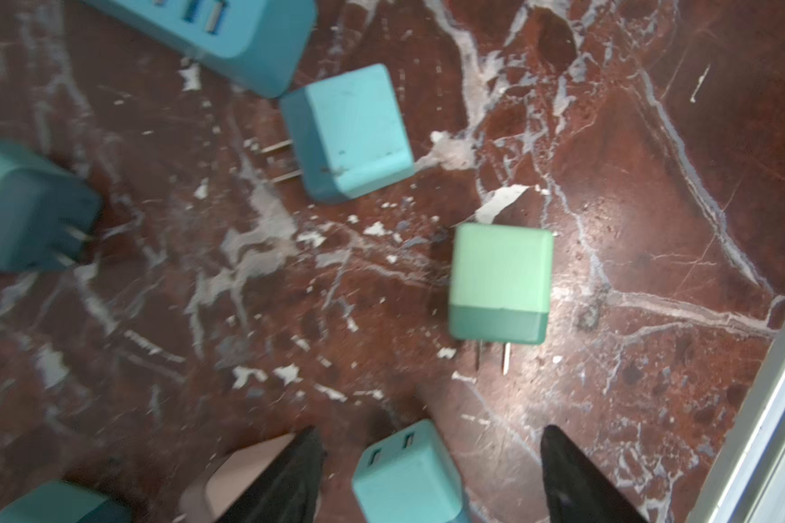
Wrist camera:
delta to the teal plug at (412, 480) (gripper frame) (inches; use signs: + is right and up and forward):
(-0.3, -1.9, 0.7)
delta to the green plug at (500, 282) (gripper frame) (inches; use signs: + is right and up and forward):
(1.1, 1.1, 1.9)
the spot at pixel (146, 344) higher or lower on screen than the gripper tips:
higher
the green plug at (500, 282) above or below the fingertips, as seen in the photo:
above
